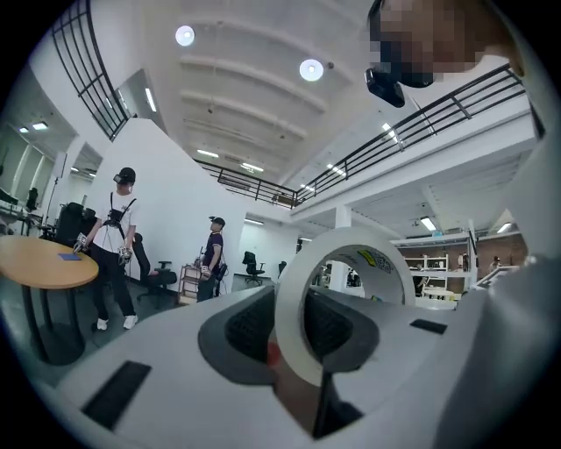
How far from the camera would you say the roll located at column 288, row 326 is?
7 cm.
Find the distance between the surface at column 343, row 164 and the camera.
368 cm.
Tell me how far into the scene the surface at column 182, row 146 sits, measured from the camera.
502 cm.
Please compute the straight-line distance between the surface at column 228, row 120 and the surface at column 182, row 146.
262 cm.
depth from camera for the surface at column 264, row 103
399 cm.
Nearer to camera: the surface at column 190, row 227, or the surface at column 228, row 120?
The surface at column 190, row 227.
